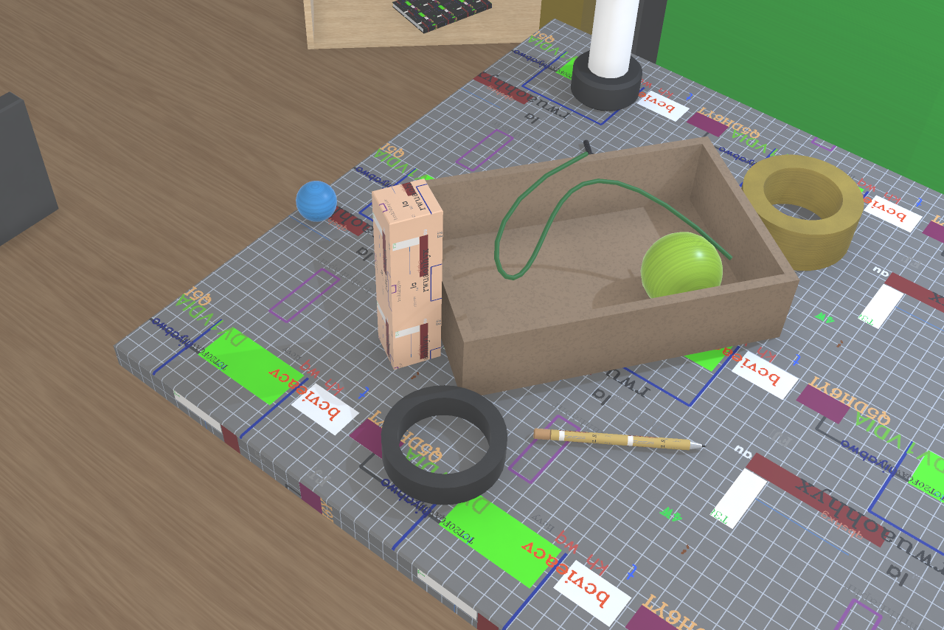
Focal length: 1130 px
What depth does the camera see pixel (645, 162) at?
A. 2 feet
B. 4 feet
=> B
how far between the box at (408, 271) and pixel (790, 7)
=> 3 feet
Tell me the distance from the viewpoint to pixel (74, 347).
A. 4 feet
B. 3 feet
C. 7 feet
D. 12 feet
=> C
Please tell me the depth of pixel (150, 279) as seen from the camera.
A. 7 feet
B. 16 feet
C. 3 feet
D. 2 feet
=> A
Kindly provide the distance between pixel (789, 179) and pixel (150, 279).
A. 3 feet
B. 5 feet
=> B
How much depth separates the pen at (615, 439) from pixel (136, 322)?
A. 9 feet
B. 4 feet
=> B
what is distance of the box at (408, 271) to the camera
A. 3 feet
B. 5 feet
=> A
